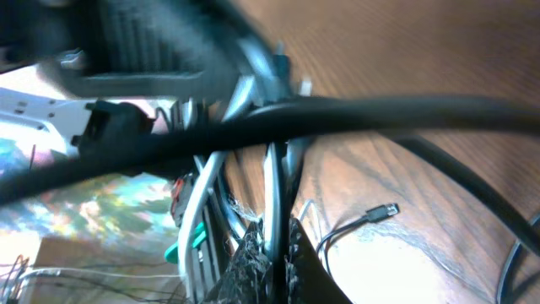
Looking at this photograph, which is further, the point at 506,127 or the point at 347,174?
the point at 347,174

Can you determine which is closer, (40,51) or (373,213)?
(40,51)

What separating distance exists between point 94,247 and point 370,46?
4.858ft

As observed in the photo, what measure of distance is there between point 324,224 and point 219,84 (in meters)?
0.20

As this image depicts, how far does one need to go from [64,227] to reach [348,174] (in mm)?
1462

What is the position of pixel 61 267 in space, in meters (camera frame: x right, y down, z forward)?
(-0.910, 0.513, 1.195)

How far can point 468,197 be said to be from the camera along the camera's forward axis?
0.599 ft

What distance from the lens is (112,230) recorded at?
4.402ft

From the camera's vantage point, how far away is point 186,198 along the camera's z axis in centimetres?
38.7

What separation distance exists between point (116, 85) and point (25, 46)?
1.15 inches

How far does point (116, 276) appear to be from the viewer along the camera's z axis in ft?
4.26

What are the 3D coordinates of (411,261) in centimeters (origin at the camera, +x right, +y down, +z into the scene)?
(10.3, 7.9, 19.4)

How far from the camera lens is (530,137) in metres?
0.17

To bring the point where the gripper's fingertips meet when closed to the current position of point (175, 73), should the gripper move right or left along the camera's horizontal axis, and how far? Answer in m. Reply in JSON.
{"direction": "left", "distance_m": 0.029}

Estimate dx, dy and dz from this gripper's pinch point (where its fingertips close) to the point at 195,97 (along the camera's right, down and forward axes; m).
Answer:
(-0.022, -0.051, -0.009)

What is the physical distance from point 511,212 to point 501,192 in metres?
0.01

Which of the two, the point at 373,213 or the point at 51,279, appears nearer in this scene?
the point at 373,213

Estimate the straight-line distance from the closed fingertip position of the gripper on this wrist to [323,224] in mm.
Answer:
171

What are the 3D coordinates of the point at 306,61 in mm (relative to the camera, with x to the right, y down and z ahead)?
(50, -115, 351)

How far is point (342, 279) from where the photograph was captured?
224 millimetres

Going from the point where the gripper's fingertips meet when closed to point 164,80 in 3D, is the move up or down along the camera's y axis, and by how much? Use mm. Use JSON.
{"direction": "up", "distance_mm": 58}

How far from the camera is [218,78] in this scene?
0.08 m

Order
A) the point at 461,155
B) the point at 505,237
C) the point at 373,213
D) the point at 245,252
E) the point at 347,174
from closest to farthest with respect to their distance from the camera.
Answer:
the point at 245,252 < the point at 505,237 < the point at 461,155 < the point at 373,213 < the point at 347,174

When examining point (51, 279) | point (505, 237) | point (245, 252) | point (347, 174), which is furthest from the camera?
point (51, 279)

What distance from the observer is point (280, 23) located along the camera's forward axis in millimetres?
425

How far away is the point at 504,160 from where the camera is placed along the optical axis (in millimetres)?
176
